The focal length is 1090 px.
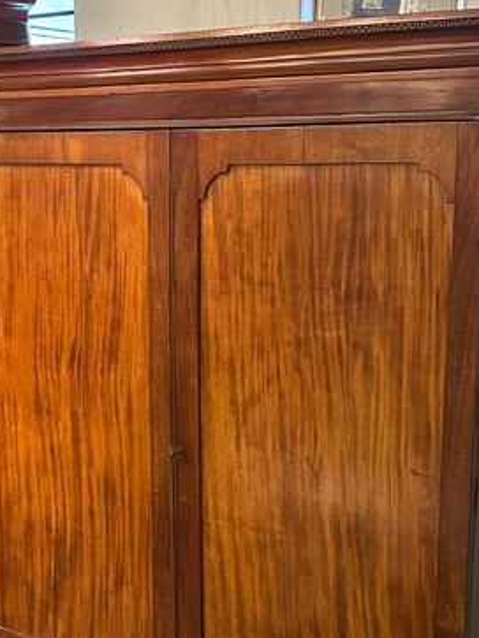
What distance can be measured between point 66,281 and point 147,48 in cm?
47

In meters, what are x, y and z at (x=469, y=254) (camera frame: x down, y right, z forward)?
(-0.09, 0.33, 1.66)

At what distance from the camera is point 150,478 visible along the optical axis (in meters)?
2.05

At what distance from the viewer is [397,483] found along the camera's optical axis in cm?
178

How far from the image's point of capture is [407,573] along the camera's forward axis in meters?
1.80

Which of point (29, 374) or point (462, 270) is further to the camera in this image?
point (29, 374)

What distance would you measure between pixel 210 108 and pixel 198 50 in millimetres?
95

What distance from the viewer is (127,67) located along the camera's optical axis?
1901mm

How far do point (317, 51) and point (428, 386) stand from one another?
54 cm

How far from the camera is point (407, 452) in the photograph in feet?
5.79

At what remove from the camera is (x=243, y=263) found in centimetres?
186

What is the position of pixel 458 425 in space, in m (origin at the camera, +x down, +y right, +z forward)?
(0.17, 0.33, 1.71)

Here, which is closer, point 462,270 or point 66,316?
point 462,270

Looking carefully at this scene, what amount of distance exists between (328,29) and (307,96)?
0.36 ft

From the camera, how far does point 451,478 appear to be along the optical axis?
5.68ft

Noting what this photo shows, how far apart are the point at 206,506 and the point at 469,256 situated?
26.5 inches

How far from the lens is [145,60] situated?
6.15ft

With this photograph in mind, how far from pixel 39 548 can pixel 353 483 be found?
758 millimetres

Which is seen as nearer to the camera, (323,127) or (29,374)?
(323,127)

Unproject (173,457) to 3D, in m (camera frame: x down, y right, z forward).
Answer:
(0.26, -0.12, 2.00)

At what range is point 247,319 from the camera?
1.88 m
